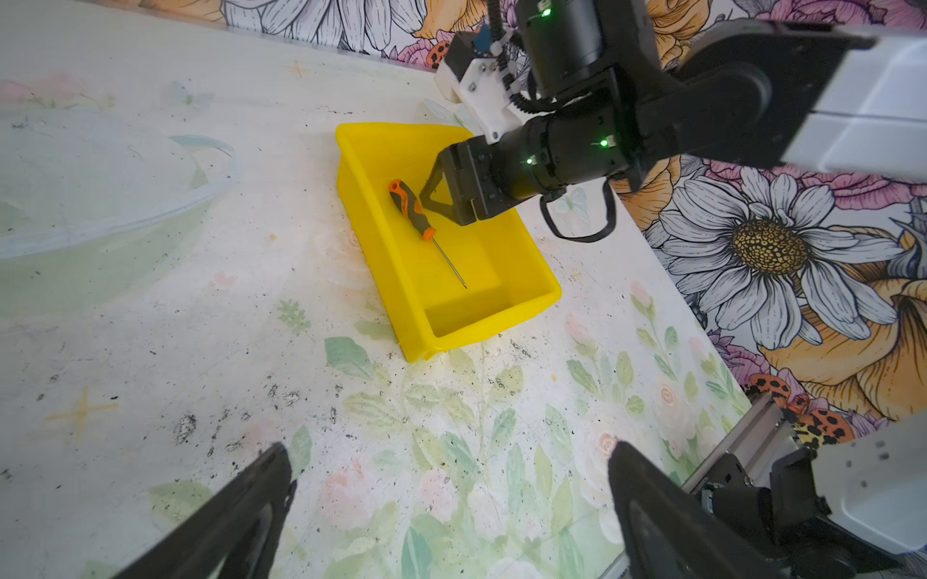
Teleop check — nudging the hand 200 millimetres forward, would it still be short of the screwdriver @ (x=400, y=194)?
Yep.
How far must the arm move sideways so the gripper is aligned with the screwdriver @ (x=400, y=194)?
2.4 inches to the left.
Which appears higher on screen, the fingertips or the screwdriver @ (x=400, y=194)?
The screwdriver @ (x=400, y=194).
